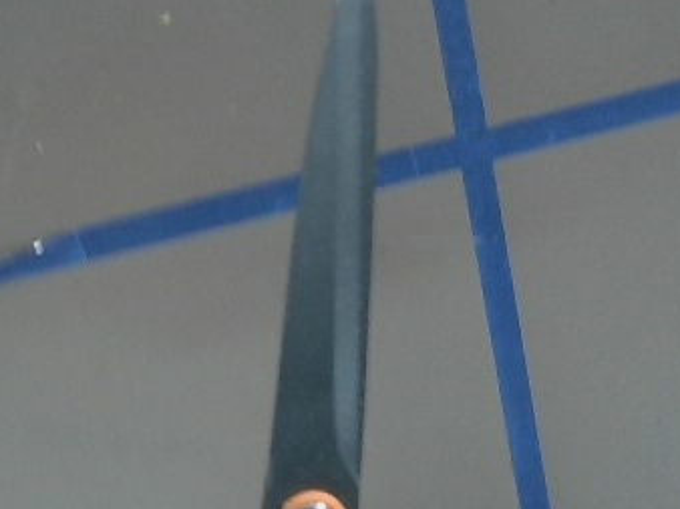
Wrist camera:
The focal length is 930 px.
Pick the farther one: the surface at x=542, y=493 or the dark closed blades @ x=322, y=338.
The surface at x=542, y=493.
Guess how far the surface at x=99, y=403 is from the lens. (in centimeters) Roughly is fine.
27 centimeters.
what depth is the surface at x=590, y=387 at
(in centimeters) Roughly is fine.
31 centimeters.
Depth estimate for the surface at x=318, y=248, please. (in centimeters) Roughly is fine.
14 centimeters.
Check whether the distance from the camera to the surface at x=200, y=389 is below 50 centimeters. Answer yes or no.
Yes.
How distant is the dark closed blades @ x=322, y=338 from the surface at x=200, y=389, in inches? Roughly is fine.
6 inches.
